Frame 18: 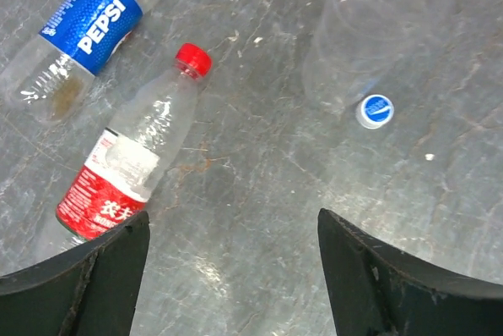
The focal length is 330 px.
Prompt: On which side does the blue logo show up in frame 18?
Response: Left.

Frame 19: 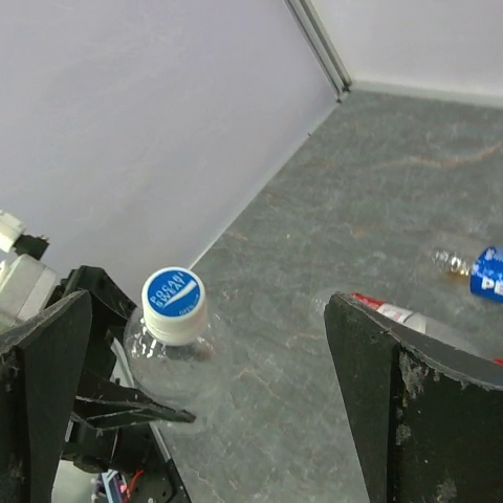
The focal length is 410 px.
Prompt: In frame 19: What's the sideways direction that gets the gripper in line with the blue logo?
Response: Left.

